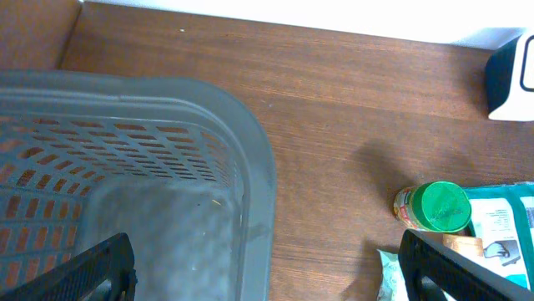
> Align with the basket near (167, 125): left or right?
left
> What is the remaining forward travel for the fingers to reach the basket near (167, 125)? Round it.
around 12 centimeters
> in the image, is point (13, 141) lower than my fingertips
no
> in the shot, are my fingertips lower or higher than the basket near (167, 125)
lower
